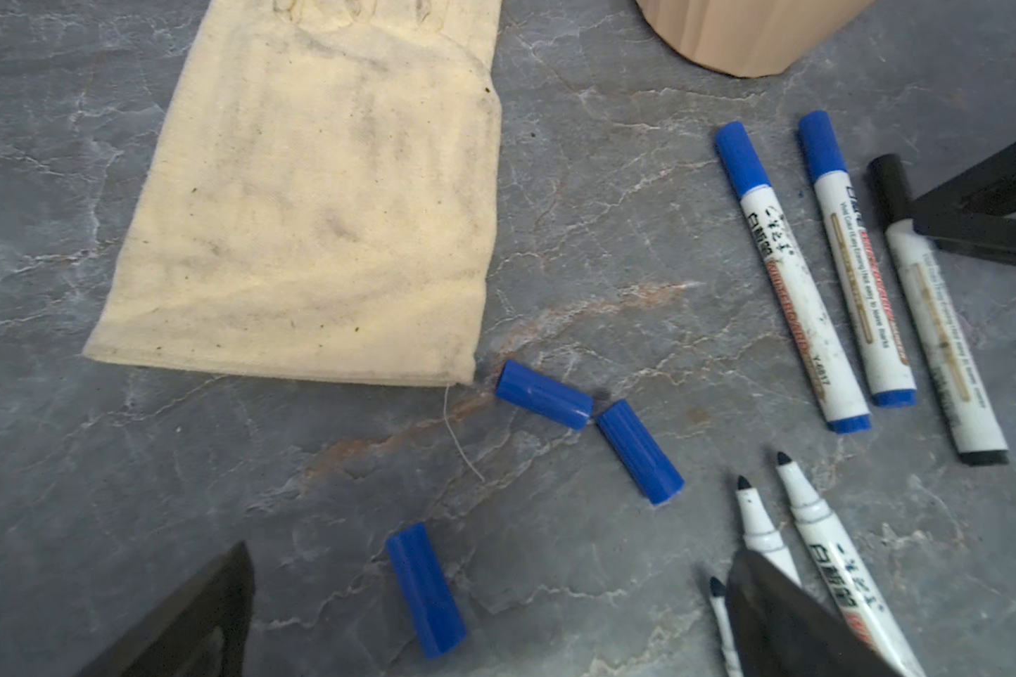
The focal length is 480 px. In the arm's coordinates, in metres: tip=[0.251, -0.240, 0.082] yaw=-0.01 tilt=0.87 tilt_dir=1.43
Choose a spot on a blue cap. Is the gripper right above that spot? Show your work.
Blue cap: pixel (440, 629)
Spot straight below the gripper: (440, 565)
Error right in the image ≈ 0.000 m
Error up in the image ≈ -0.016 m
Image right, in the arm's axes = (cos(yaw), sin(yaw)) = (cos(-0.01), sin(-0.01)) = (1.000, -0.010)
Image up, in the arm's axes = (-sin(yaw), cos(yaw)) = (0.010, 1.000)
Move = error right × image right + error up × image up = 0.000 × (1.000, -0.010) + (-0.016) × (0.010, 1.000) = (0.000, -0.016) m
Goal = tip + move = (0.251, -0.240) + (0.000, -0.016) = (0.251, -0.256) m
Length of the move = √(0.000² + (-0.016)²) = 0.016 m
Lined up (within 0.02 m)? 0.016 < 0.02, so yes
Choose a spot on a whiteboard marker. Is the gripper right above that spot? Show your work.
Whiteboard marker: pixel (980, 441)
Spot straight below the gripper: (440, 565)
Error right in the image ≈ 0.215 m
Error up in the image ≈ 0.039 m
Image right, in the arm's axes = (cos(yaw), sin(yaw)) = (cos(-0.01), sin(-0.01)) = (1.000, -0.010)
Image up, in the arm's axes = (-sin(yaw), cos(yaw)) = (0.010, 1.000)
Move = error right × image right + error up × image up = 0.215 × (1.000, -0.010) + 0.039 × (0.010, 1.000) = (0.215, 0.037) m
Goal = tip + move = (0.251, -0.240) + (0.215, 0.037) = (0.466, -0.203) m
Length of the move = √(0.215² + 0.037²) = 0.218 m
Lined up (within 0.02 m)? 0.218 ≥ 0.02, so no
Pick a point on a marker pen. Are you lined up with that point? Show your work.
Marker pen: pixel (839, 395)
Spot straight below the gripper: (440, 565)
Error right in the image ≈ 0.154 m
Error up in the image ≈ 0.055 m
Image right, in the arm's axes = (cos(yaw), sin(yaw)) = (cos(-0.01), sin(-0.01)) = (1.000, -0.010)
Image up, in the arm's axes = (-sin(yaw), cos(yaw)) = (0.010, 1.000)
Move = error right × image right + error up × image up = 0.154 × (1.000, -0.010) + 0.055 × (0.010, 1.000) = (0.155, 0.053) m
Goal = tip + move = (0.251, -0.240) + (0.155, 0.053) = (0.406, -0.187) m
Length of the move = √(0.155² + 0.053²) = 0.164 m
Lined up (within 0.02 m)? 0.164 ≥ 0.02, so no
